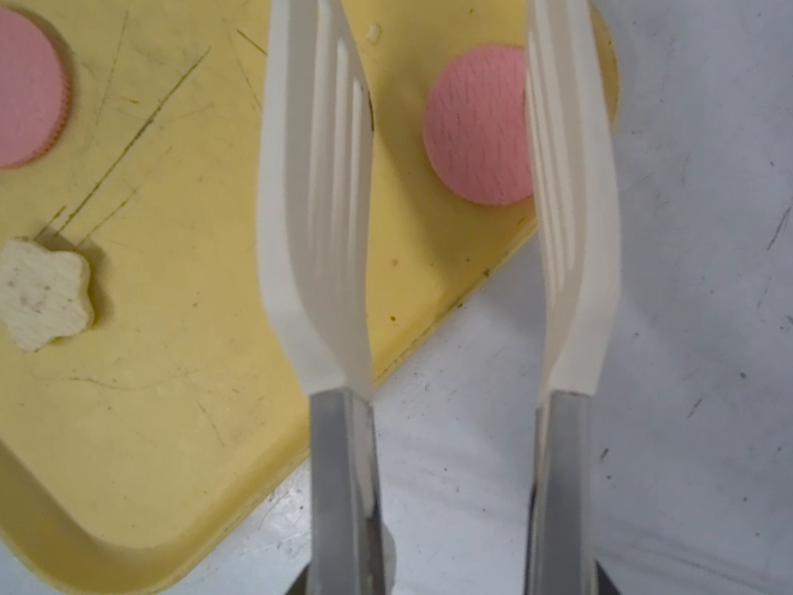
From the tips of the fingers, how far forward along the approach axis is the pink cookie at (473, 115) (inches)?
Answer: 3.5 inches
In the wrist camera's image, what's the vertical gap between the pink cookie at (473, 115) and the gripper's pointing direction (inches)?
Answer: Up 2.7 inches
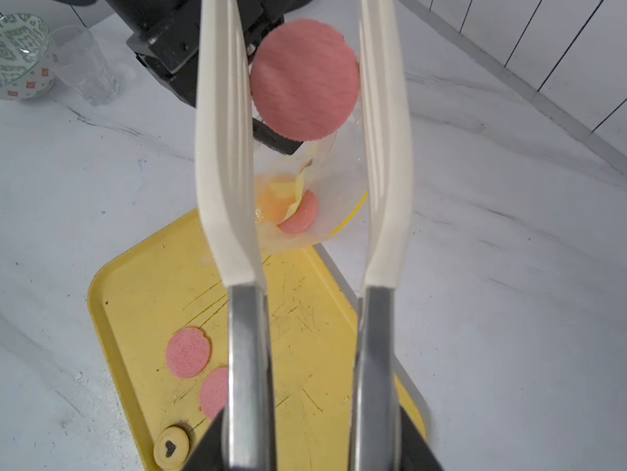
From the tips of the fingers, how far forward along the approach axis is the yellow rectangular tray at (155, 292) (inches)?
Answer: 9.2 inches
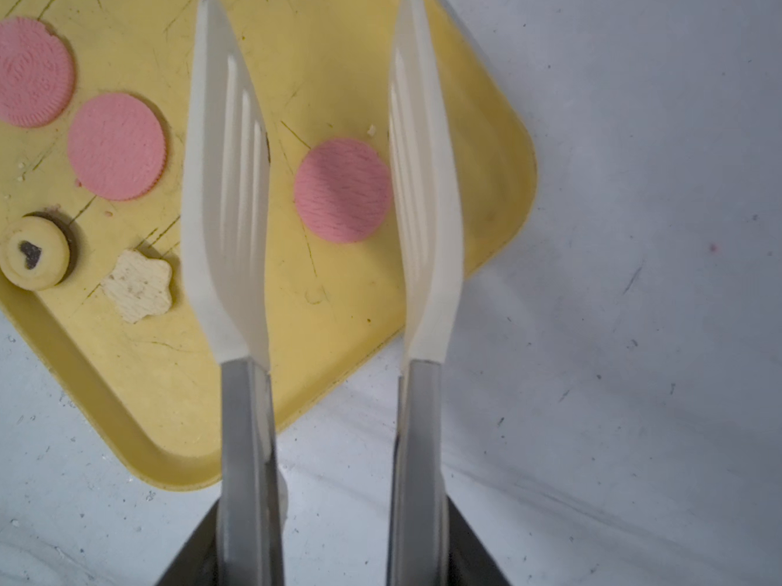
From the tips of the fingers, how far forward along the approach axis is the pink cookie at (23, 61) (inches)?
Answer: 5.1 inches
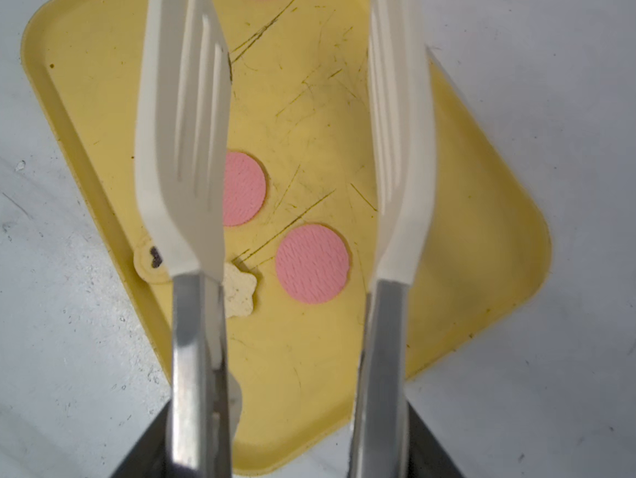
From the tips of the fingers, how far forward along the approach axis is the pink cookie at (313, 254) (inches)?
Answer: 4.7 inches
